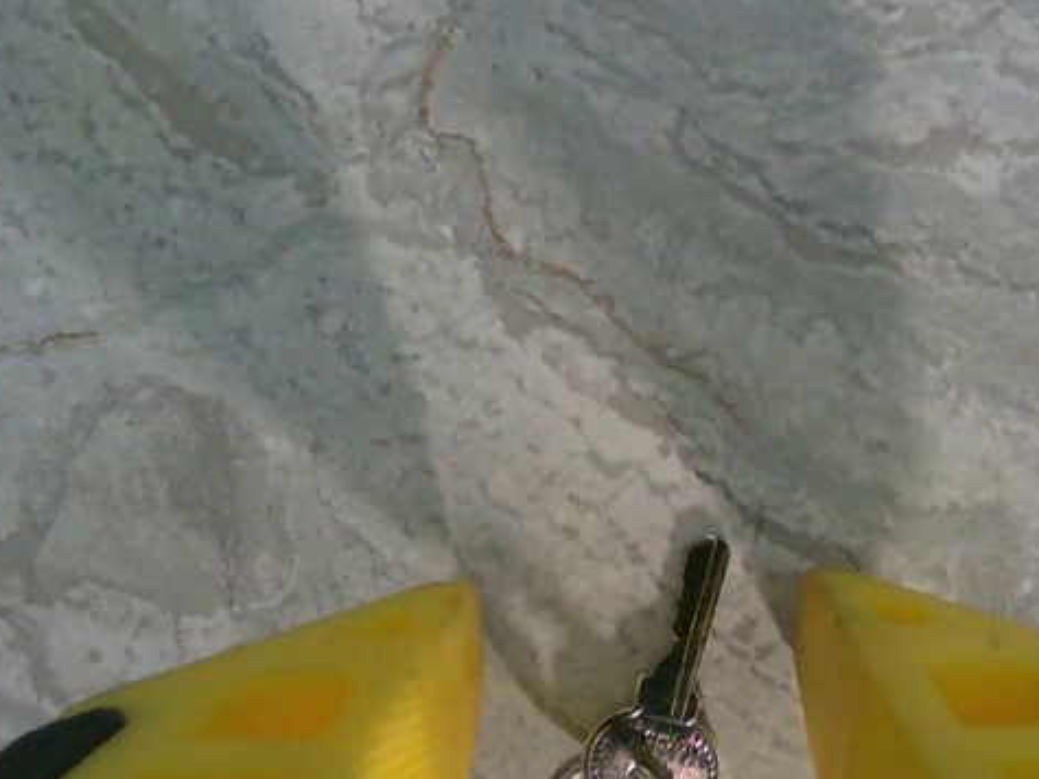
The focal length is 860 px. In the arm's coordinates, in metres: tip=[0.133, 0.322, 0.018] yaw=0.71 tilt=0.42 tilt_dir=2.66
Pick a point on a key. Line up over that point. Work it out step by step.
Key: pixel (648, 753)
Where the gripper would land: (649, 606)
Error right in the picture ≈ 0.000 m
Error up in the picture ≈ -0.016 m
Picture right, in the arm's axes = (cos(yaw), sin(yaw)) = (cos(0.71), sin(0.71)) = (0.758, 0.652)
Picture up, in the arm's axes = (-sin(yaw), cos(yaw)) = (-0.652, 0.758)
Move = error right · picture right + error up · picture up = 0.000 · (0.758, 0.652) + (-0.016) · (-0.652, 0.758) = (0.010, -0.012) m
New position = tip + move = (0.133, 0.322) + (0.010, -0.012) = (0.143, 0.310) m
Length of the move = √(0.010² + (-0.012)²) = 0.016 m
Lined up already (within 0.02 m)? 0.016 < 0.02, so yes
